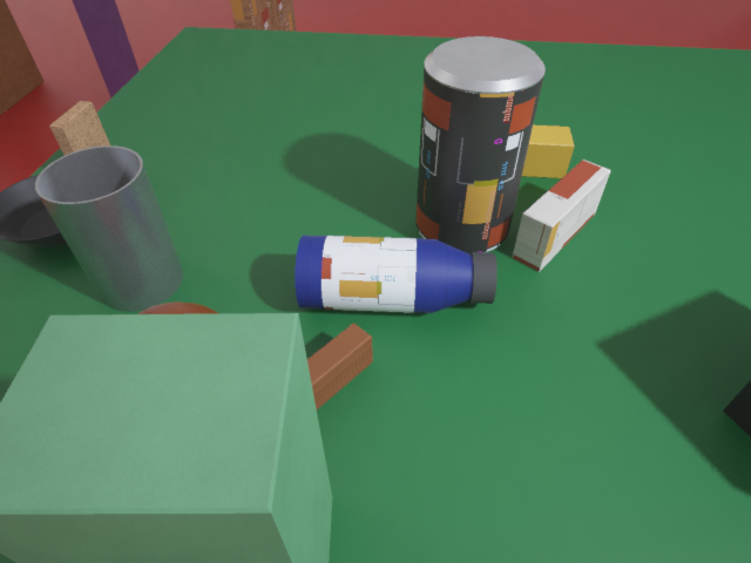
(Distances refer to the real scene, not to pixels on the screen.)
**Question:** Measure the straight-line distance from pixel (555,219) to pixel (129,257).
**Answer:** 25.1 cm

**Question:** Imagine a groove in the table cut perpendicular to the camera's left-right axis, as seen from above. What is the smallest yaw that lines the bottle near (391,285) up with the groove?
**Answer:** 86 degrees

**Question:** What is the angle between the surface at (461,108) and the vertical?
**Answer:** 0 degrees

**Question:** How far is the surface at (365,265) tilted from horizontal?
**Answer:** 33 degrees

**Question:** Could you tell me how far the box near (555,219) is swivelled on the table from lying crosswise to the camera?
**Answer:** 48 degrees

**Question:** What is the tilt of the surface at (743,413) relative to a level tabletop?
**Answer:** 90 degrees

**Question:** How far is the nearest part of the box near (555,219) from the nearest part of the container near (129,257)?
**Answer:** 21.8 cm

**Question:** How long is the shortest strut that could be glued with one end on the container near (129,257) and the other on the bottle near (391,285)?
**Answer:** 8.3 cm

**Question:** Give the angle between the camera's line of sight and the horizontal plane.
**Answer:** 46 degrees

